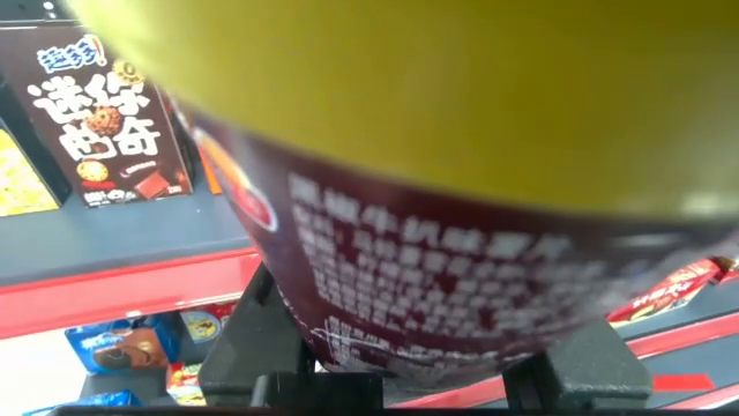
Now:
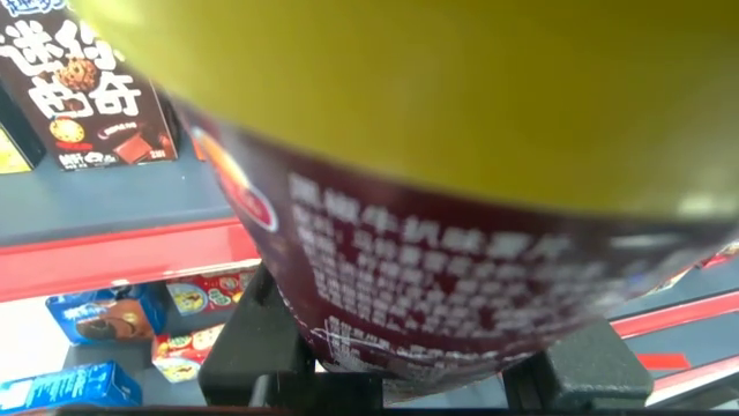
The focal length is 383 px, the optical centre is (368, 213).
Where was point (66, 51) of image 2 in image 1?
[94, 100]
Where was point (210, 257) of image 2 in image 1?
[224, 286]
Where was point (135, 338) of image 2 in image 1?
[150, 366]
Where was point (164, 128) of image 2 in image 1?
[180, 165]
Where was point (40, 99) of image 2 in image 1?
[70, 144]
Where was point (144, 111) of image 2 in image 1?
[163, 150]
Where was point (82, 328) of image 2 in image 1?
[99, 357]
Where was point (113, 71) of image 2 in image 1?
[136, 116]
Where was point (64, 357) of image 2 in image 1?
[80, 387]
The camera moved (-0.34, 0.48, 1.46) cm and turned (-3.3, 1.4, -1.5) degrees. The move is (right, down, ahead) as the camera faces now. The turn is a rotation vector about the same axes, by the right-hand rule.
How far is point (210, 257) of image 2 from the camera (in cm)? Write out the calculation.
In image 1: (224, 286)
Lens distortion: small
With the camera's turn undone = (224, 286) rotated by (3.3, -1.4, 1.5) degrees = (213, 260)
Disparity in x = 213 - 210 = 3 px, too small to triangulate
Depth by eye ≈ 29.8 cm
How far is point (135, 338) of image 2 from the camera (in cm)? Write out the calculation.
In image 1: (150, 366)
Lens distortion: small
With the camera's turn undone = (150, 366) rotated by (3.3, -1.4, 1.5) degrees = (138, 337)
Disparity in x = 138 - 135 = 3 px, too small to triangulate
Depth by eye ≈ 58.9 cm
